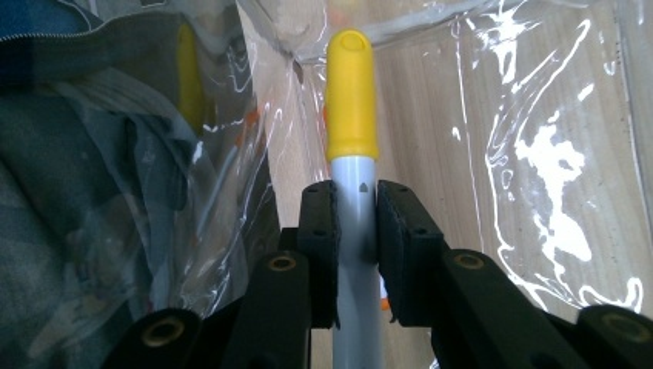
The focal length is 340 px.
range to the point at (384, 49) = 8.3 in.
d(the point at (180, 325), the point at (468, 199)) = 7.5 in.
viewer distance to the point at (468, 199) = 8.2 in.
